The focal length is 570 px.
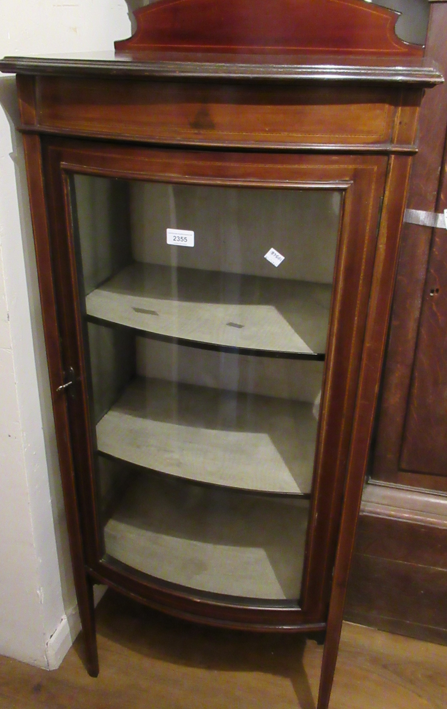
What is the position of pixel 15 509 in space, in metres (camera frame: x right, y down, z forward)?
(-0.42, 0.32, 1.16)

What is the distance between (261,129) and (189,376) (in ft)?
1.68

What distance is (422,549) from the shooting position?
1292 millimetres

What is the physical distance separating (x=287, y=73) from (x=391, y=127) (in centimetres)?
14

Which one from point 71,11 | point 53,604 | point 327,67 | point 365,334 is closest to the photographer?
point 327,67

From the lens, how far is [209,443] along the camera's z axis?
108 centimetres

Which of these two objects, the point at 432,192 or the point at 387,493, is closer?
the point at 432,192

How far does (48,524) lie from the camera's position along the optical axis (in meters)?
1.21

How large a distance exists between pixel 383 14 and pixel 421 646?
1.34 metres

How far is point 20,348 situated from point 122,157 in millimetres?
425

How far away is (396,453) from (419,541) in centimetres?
21

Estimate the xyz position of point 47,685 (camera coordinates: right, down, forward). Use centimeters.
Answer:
(-39, 74, 126)

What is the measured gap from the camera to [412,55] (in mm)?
922

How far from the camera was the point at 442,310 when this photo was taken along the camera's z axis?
1143mm

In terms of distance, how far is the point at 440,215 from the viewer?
1.08 metres

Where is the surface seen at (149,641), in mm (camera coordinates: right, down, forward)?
(-177, 688, 1358)

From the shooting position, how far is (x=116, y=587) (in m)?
1.12

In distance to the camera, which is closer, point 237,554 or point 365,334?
point 365,334

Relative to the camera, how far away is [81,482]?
1066mm

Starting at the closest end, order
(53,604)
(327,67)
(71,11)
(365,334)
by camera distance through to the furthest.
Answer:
(327,67) → (365,334) → (71,11) → (53,604)

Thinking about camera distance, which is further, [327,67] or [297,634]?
[297,634]

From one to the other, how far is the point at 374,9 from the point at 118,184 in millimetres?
490

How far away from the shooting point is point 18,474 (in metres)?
1.12
